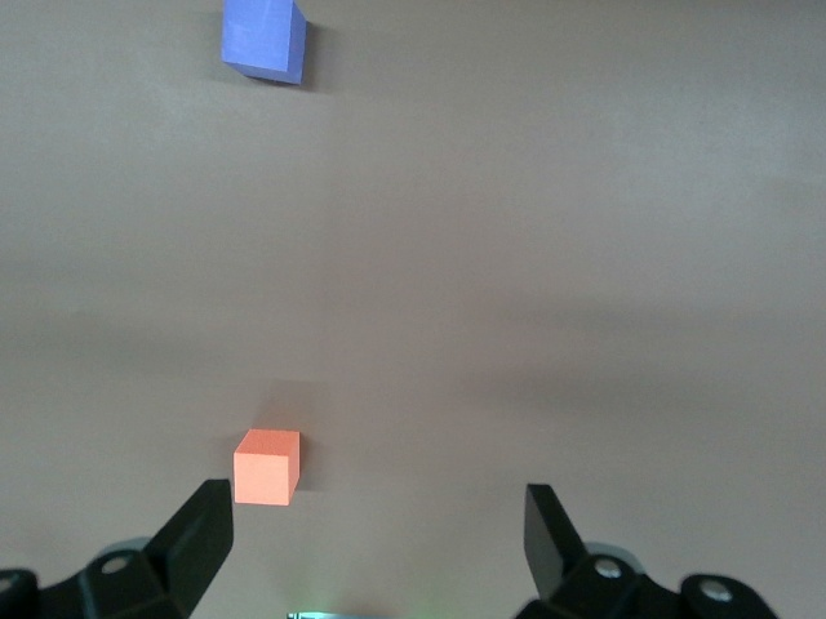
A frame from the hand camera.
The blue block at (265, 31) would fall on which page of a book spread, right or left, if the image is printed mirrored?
right
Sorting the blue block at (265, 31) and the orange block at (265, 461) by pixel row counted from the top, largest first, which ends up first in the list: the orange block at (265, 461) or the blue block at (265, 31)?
the orange block
